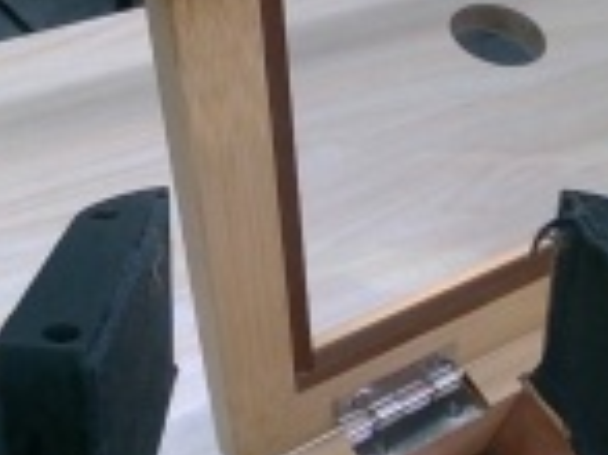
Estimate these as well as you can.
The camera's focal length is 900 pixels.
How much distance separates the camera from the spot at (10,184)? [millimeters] 357 millimeters
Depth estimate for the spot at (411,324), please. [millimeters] 228 millimeters
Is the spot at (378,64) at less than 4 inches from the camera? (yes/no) no
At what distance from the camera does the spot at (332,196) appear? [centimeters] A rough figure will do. 20 centimeters
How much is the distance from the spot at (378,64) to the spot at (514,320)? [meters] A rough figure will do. 0.09 meters
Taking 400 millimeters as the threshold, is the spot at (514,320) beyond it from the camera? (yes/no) no
